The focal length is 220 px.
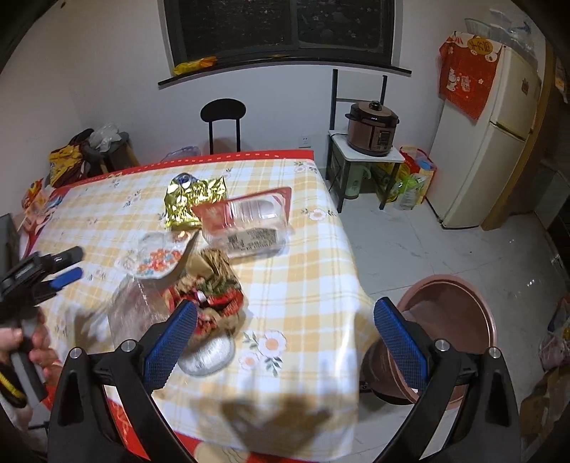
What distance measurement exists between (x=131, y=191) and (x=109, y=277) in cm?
29.3

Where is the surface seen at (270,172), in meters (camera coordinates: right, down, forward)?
(-0.031, -0.152, 0.505)

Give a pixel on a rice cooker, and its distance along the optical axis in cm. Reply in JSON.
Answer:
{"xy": [372, 130], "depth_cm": 95.1}

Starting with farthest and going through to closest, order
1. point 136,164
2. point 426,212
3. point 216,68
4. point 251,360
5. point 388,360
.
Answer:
point 426,212
point 136,164
point 216,68
point 388,360
point 251,360

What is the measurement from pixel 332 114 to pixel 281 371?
55.61 inches

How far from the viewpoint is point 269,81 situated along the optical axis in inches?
40.99

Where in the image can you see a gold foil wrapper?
[194,201]

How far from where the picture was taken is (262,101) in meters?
1.143

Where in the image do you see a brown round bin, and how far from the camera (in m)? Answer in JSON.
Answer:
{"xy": [452, 321], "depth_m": 0.357}

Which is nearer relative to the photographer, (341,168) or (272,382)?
(272,382)

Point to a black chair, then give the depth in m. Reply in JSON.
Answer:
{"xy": [222, 115], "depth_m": 0.934}

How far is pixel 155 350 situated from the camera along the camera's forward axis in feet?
0.215

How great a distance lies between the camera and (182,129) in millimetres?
1199

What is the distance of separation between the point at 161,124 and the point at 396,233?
5.555 feet

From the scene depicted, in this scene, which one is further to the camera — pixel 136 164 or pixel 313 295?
pixel 136 164

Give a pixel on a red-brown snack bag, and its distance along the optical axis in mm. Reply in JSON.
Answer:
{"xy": [214, 292], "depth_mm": 245}

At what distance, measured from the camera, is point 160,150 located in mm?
1280

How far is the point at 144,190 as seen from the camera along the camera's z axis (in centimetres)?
51.2

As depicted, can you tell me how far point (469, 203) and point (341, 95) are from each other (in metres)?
1.109

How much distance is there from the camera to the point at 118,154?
1.110 metres

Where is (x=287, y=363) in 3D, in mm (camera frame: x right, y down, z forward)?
(4, 157, 241)

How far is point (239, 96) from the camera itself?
110.1 cm

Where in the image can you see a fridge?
(492, 142)
